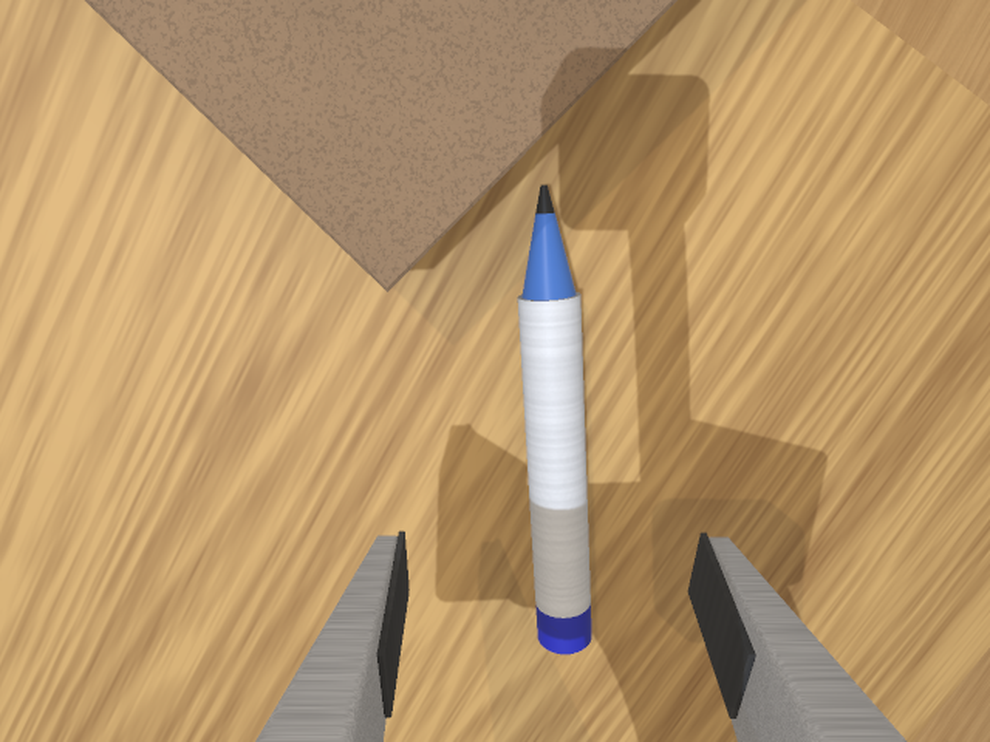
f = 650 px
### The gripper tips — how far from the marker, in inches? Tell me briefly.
I estimate 1.9 inches.

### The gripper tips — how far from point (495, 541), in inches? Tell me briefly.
I estimate 2.8 inches.

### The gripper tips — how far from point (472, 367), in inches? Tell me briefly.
I estimate 2.8 inches.

